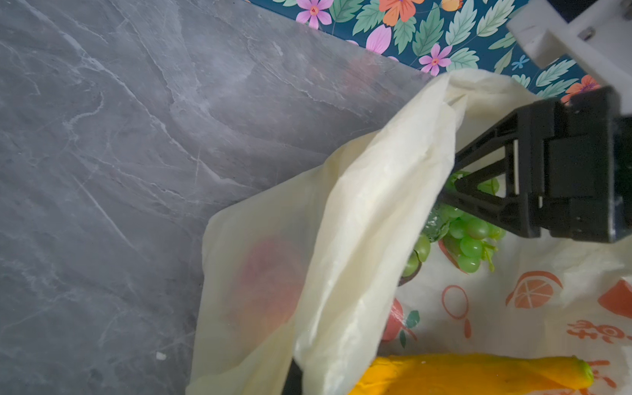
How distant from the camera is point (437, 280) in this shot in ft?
0.813

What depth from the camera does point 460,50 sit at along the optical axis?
0.471m

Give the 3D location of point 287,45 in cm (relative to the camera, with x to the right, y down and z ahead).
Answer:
(-3.8, -18.8, 34.2)

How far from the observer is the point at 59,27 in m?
0.226

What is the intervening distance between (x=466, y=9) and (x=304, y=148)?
38.1 centimetres

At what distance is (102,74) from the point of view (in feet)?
0.723

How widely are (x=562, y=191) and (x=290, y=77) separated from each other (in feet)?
0.902

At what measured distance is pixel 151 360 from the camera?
14.5cm

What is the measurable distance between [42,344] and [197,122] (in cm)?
17.3

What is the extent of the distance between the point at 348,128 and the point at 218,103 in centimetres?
14.5

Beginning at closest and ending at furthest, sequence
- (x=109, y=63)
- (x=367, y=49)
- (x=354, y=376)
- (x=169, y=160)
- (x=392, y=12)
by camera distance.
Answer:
(x=354, y=376) < (x=169, y=160) < (x=109, y=63) < (x=392, y=12) < (x=367, y=49)

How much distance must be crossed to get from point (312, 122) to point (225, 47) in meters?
0.128

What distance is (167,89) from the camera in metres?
0.237

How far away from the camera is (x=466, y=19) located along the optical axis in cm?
42.9

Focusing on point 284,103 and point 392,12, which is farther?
point 392,12

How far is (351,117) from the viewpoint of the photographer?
0.320m

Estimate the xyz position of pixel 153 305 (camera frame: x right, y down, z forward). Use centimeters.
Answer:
(-10.2, 6.3, 15.7)

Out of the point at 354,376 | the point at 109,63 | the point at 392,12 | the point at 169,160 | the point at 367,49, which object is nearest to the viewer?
the point at 354,376

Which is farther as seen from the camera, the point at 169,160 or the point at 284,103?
the point at 284,103

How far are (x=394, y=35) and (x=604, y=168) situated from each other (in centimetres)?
41.0

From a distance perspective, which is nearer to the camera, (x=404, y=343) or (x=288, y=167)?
(x=404, y=343)

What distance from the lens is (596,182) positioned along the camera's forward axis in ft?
0.371

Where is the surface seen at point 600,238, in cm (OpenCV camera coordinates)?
(12.3, 1.6, 11.0)
